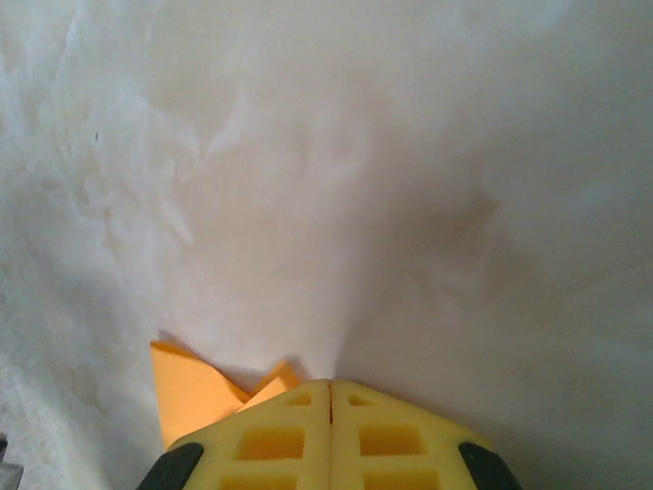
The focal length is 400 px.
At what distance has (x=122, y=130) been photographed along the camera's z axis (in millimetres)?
131

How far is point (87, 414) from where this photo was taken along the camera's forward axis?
0.719 ft

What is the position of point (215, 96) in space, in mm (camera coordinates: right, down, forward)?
(-28, -38, 99)

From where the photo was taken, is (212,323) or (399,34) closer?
(399,34)

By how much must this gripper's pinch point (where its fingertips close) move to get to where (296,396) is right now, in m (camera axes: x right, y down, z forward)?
(-0.007, -0.005, -0.012)

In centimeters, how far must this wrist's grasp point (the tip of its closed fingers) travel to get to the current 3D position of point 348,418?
2.2

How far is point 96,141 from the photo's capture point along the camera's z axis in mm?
144

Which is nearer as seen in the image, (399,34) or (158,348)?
(399,34)

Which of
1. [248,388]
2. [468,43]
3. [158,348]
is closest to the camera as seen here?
[468,43]

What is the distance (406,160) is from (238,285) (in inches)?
2.35

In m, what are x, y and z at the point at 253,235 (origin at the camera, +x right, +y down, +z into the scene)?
(-0.018, -0.004, 0.101)

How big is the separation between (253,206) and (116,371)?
12.7 centimetres

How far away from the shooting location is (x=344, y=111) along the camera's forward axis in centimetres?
7.7

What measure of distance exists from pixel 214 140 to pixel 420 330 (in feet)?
0.226

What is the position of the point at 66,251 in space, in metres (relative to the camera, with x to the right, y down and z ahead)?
(-0.121, 0.001, 0.186)

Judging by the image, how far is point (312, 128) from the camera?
0.271 ft

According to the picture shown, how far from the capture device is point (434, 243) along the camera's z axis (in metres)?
0.071

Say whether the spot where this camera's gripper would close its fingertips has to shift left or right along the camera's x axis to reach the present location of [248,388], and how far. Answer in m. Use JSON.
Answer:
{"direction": "left", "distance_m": 0.023}

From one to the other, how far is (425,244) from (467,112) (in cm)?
2.3

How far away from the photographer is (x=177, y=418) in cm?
14.2

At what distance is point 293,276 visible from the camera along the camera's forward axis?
0.313ft

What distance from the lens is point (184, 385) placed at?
0.440ft

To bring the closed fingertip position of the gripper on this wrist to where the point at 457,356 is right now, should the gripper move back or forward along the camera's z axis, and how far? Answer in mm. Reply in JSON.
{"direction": "back", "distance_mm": 20}

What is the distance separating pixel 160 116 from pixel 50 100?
0.272 feet

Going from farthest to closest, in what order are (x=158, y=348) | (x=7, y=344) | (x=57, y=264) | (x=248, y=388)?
(x=7, y=344), (x=57, y=264), (x=158, y=348), (x=248, y=388)

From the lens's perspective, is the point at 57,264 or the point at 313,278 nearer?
the point at 313,278
